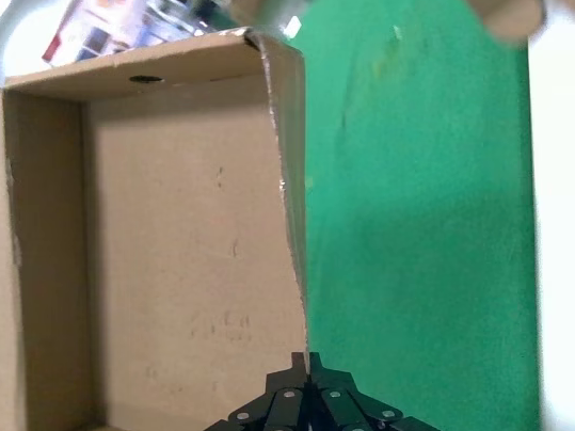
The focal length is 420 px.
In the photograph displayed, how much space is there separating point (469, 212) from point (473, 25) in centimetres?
22.8

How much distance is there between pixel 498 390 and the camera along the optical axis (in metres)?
0.278

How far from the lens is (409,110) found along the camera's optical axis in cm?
48.7

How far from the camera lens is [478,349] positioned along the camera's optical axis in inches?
11.84

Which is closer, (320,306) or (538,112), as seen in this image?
(538,112)

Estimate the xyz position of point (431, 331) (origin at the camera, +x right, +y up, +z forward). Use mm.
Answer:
(116, -93, 340)

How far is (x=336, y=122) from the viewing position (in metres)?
0.632

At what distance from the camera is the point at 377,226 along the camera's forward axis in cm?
45.1

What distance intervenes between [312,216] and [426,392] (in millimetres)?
305

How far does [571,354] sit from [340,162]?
0.367m

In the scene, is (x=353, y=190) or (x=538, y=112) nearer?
(x=538, y=112)

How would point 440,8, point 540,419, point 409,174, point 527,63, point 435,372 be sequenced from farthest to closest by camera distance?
point 440,8, point 409,174, point 527,63, point 435,372, point 540,419

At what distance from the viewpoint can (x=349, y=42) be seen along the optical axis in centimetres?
71.2

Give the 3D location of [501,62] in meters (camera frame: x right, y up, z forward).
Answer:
(0.201, 0.143, 0.393)

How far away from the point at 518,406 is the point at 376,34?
547 millimetres

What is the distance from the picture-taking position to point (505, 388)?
275mm

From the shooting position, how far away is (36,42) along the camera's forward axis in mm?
5316

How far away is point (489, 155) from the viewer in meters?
0.362

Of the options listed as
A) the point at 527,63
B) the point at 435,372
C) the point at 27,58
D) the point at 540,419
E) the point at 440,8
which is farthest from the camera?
the point at 27,58

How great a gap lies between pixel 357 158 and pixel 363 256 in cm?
14.8

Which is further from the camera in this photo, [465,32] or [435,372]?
[465,32]

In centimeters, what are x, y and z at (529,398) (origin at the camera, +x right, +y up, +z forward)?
(15.0, -11.3, 26.2)

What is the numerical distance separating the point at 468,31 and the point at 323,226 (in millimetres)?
276
